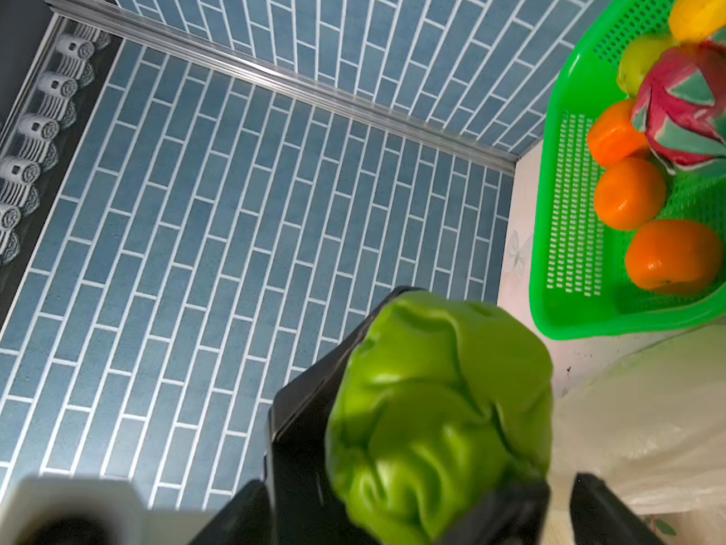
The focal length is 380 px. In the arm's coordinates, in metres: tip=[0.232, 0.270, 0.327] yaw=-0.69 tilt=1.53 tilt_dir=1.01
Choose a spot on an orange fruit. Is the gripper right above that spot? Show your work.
Orange fruit: at (675, 249)
Going straight down, the gripper lands at: (411, 496)
Gap right in the picture ≈ 0.008 m
Gap up in the picture ≈ 0.237 m
Picture right, in the arm's axes = (cos(yaw), sin(yaw)) = (cos(-0.69), sin(-0.69)) = (0.771, -0.637)
Picture up, in the arm's axes = (-sin(yaw), cos(yaw)) = (0.637, 0.771)
Move = gap right × picture right + gap up × picture up = 0.008 × (0.771, -0.637) + 0.237 × (0.637, 0.771) = (0.157, 0.178) m
New position = tip + move = (0.232, 0.270) + (0.157, 0.178) = (0.389, 0.448) m
Distance to move = √(0.157² + 0.178²) = 0.237 m
Lined up (within 0.02 m)? 0.237 ≥ 0.02, so no
